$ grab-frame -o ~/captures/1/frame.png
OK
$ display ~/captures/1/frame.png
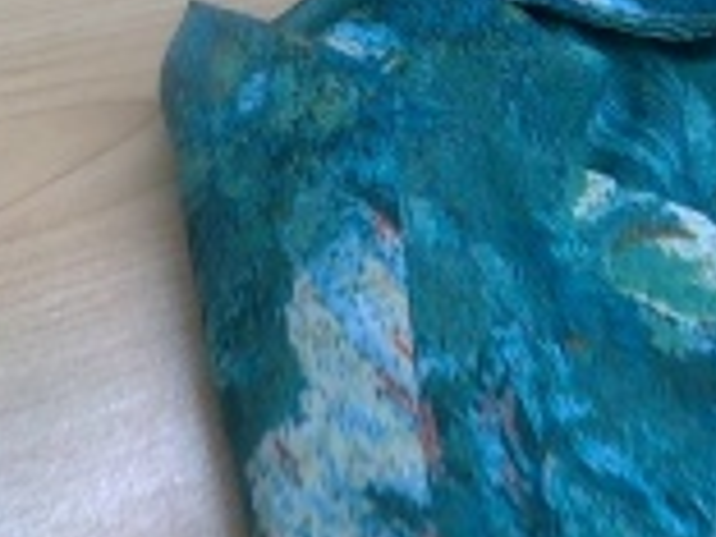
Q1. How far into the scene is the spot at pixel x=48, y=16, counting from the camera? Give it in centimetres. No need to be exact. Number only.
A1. 16

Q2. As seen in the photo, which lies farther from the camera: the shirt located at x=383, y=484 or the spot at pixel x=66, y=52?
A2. spot at pixel x=66, y=52

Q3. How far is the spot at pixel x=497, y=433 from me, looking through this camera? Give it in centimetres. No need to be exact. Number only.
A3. 12

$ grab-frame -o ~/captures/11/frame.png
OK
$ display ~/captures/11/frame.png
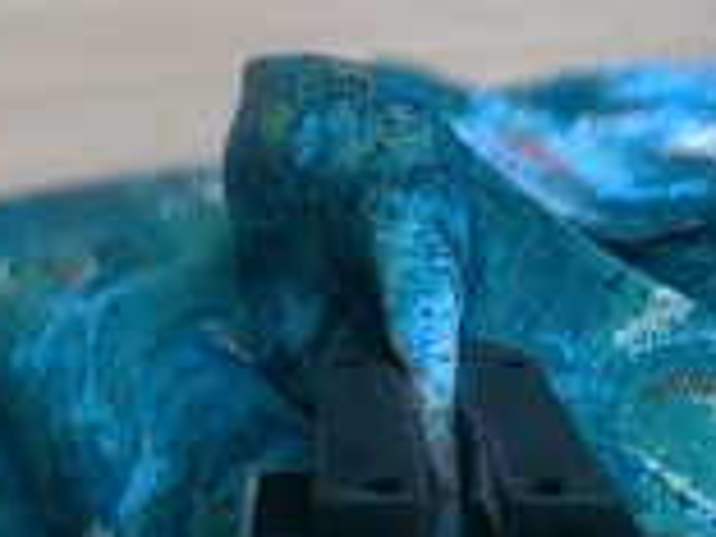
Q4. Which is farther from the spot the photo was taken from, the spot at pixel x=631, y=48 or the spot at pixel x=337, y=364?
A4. spot at pixel x=631, y=48

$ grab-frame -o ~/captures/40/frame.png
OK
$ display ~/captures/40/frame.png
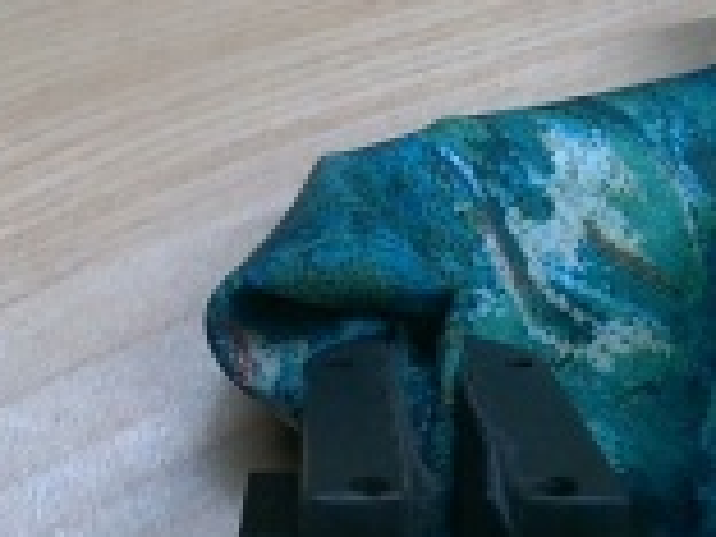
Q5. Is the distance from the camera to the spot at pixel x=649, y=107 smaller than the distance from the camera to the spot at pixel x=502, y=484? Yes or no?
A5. no

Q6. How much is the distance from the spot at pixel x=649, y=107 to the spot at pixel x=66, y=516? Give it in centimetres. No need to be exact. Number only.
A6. 8

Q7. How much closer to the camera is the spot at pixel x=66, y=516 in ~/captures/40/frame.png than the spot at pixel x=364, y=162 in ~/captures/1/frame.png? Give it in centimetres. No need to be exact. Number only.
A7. 2

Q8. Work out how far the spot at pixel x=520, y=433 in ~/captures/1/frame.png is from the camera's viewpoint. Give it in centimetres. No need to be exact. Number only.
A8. 12

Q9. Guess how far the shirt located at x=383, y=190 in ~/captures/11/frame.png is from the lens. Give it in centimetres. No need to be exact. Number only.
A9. 11

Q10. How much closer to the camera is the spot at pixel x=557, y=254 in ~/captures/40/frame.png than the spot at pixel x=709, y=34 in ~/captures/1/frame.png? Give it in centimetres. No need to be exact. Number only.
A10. 7

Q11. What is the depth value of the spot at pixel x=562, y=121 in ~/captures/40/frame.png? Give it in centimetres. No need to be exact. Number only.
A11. 11

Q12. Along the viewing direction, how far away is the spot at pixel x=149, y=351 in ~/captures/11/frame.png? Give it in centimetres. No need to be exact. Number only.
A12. 13

